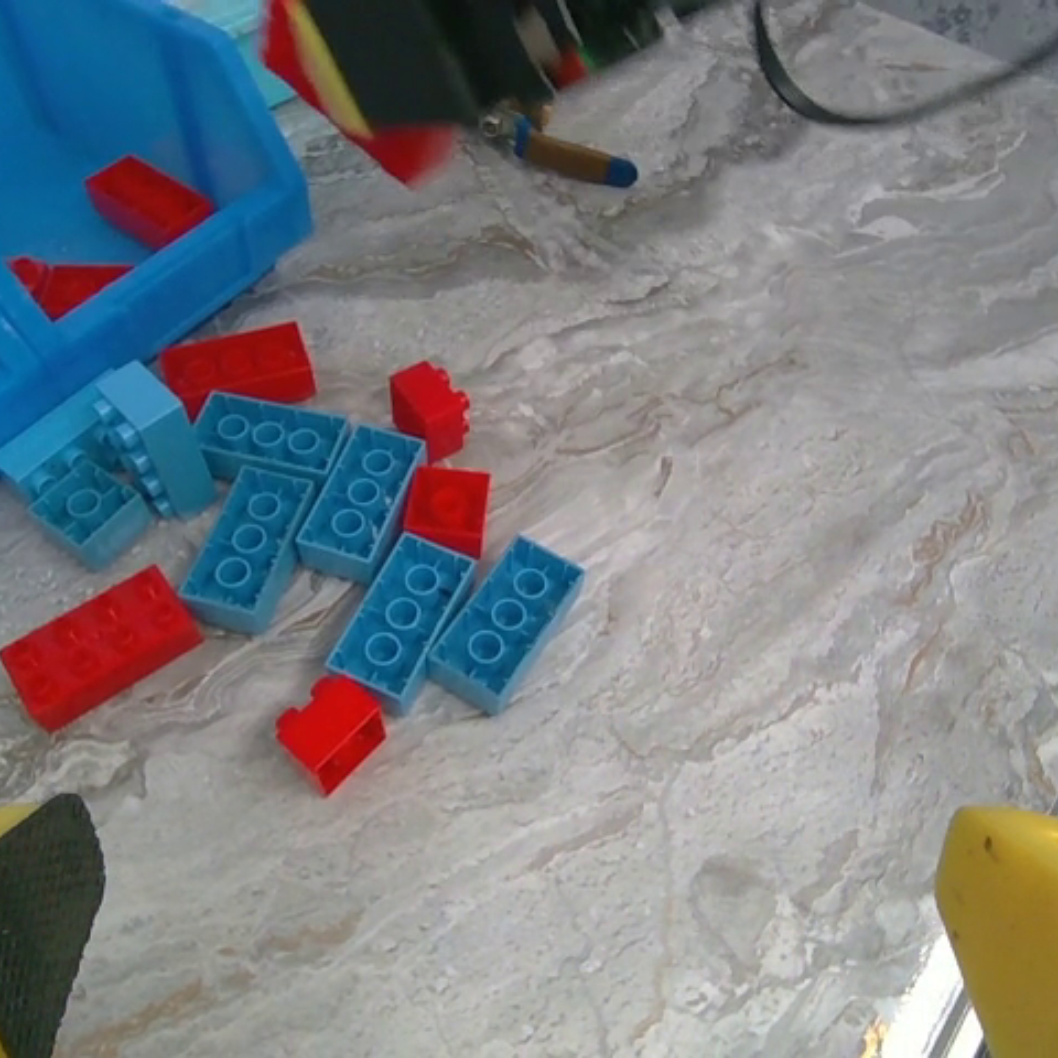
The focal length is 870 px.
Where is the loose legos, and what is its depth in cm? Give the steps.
Location: (400, 624)
Opposite edges: (366, 687), (446, 547)
Size in the image = sqrt((446 - 366)^2 + (687 - 547)^2) = 161 px
Actual size ≈ 6.3 cm
Depth = focal length * actual size / size in the image = 870 * 6.3 / 161 = 34.0 cm
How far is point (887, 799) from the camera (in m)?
0.317
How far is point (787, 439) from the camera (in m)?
0.408
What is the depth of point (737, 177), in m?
0.517
